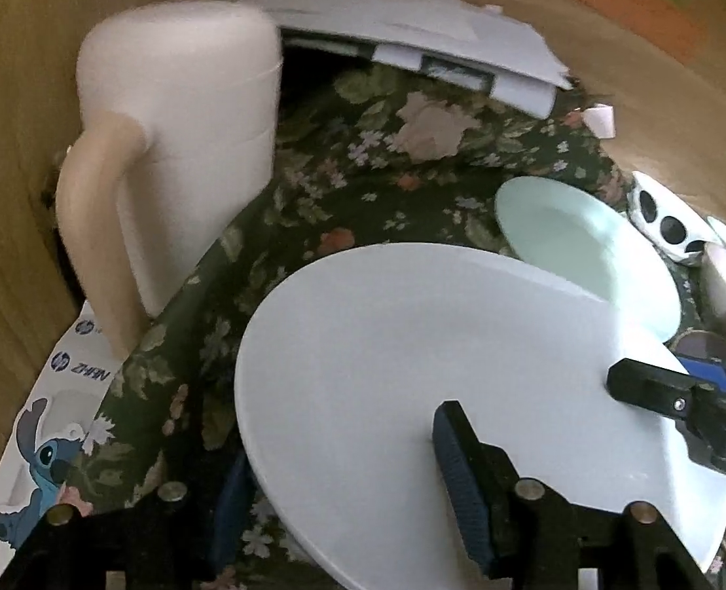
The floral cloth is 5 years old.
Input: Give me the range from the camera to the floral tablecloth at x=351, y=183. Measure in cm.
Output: It's roughly 28.6 cm from the lens.
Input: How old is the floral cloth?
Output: 5 years old.
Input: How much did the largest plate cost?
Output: The photo can't tell us what the plate cost.
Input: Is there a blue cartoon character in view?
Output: Yes, a blue cartoon character is printed on the white item at the lower left.
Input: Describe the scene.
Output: A dark green floral cloth is spread over a wooden surface, with plates and other items on it. A pale cylindrical object with a curved beige handle stands at the left, and papers lie at the back. Black gripper parts show along the bottom and right edges.
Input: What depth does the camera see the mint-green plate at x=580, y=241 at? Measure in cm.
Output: I'd estimate 30.8 cm.
